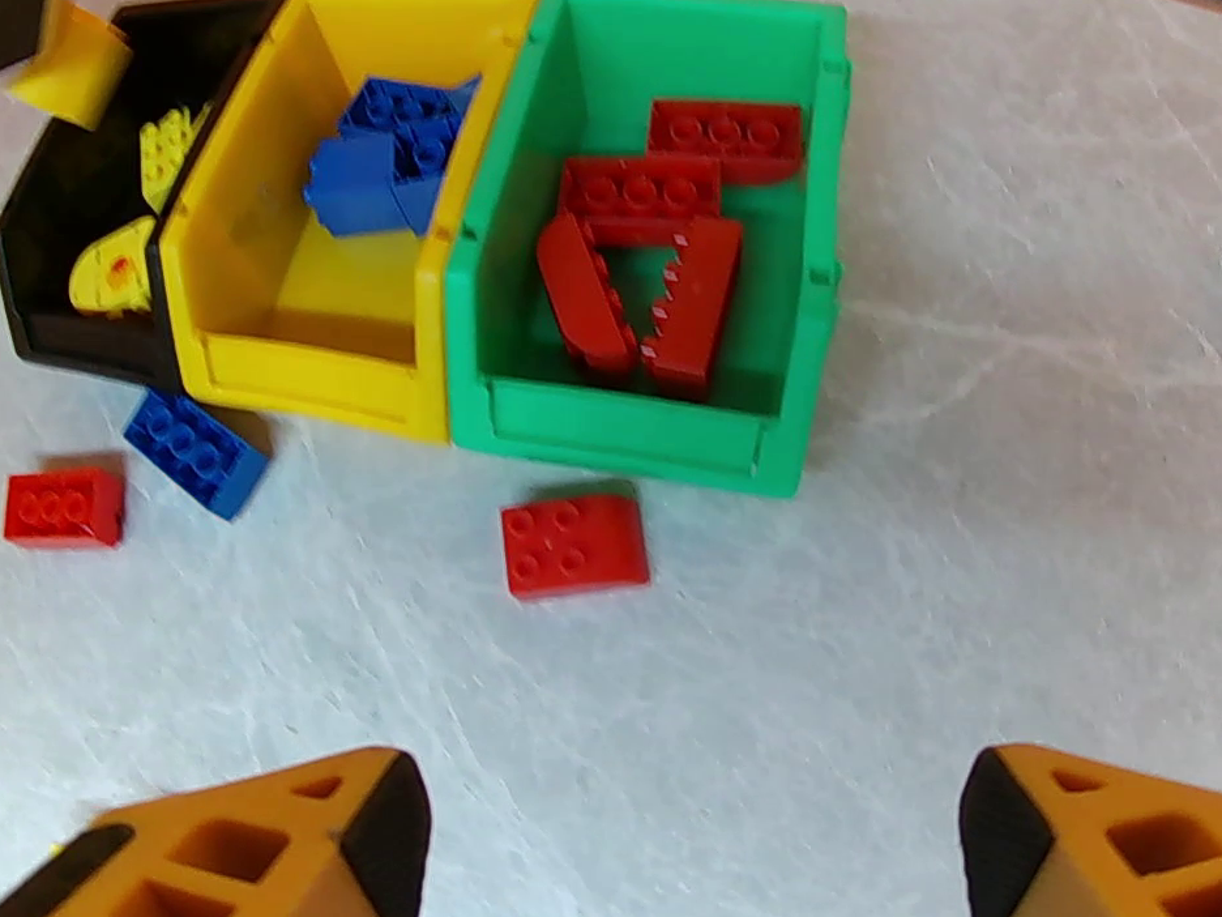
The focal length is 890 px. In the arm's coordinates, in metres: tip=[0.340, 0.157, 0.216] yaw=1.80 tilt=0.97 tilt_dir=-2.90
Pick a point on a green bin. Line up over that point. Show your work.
Green bin: pixel (640, 429)
Going straight down, the gripper lands at: (688, 764)
Gap right in the image ≈ -0.015 m
Gap up in the image ≈ 0.108 m
Image right, in the arm's axes = (cos(yaw), sin(yaw)) = (cos(1.80), sin(1.80)) = (-0.227, 0.974)
Image up, in the arm's axes = (-sin(yaw), cos(yaw)) = (-0.974, -0.227)
Move = gap right × image right + gap up × image up = -0.015 × (-0.227, 0.974) + 0.108 × (-0.974, -0.227) = (-0.102, -0.039) m
Target = tip + move = (0.340, 0.157) + (-0.102, -0.039) = (0.238, 0.118) m
Distance to move = √((-0.102)² + (-0.039)²) = 0.109 m
Lined up to begin with (within 0.02 m)? 0.109 ≥ 0.02, so no
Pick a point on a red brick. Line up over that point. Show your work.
Red brick: pixel (575, 546)
Going straight down, the gripper lands at: (688, 764)
Gap right in the image ≈ -0.038 m
Gap up in the image ≈ 0.075 m
Image right, in the arm's axes = (cos(yaw), sin(yaw)) = (cos(1.80), sin(1.80)) = (-0.227, 0.974)
Image up, in the arm's axes = (-sin(yaw), cos(yaw)) = (-0.974, -0.227)
Move = gap right × image right + gap up × image up = -0.038 × (-0.227, 0.974) + 0.075 × (-0.974, -0.227) = (-0.064, -0.054) m
Target = tip + move = (0.340, 0.157) + (-0.064, -0.054) = (0.276, 0.103) m
Distance to move = √((-0.064)² + (-0.054)²) = 0.084 m
Lined up to begin with (within 0.02 m)? 0.084 ≥ 0.02, so no
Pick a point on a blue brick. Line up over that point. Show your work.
Blue brick: pixel (196, 453)
Going straight down, the gripper lands at: (688, 764)
Gap right in the image ≈ -0.197 m
Gap up in the image ≈ 0.107 m
Image right, in the arm's axes = (cos(yaw), sin(yaw)) = (cos(1.80), sin(1.80)) = (-0.227, 0.974)
Image up, in the arm's axes = (-sin(yaw), cos(yaw)) = (-0.974, -0.227)
Move = gap right × image right + gap up × image up = -0.197 × (-0.227, 0.974) + 0.107 × (-0.974, -0.227) = (-0.059, -0.216) m
Target = tip + move = (0.340, 0.157) + (-0.059, -0.216) = (0.281, -0.059) m
Distance to move = √((-0.059)² + (-0.216)²) = 0.224 m
Lined up to begin with (within 0.02 m)? 0.224 ≥ 0.02, so no
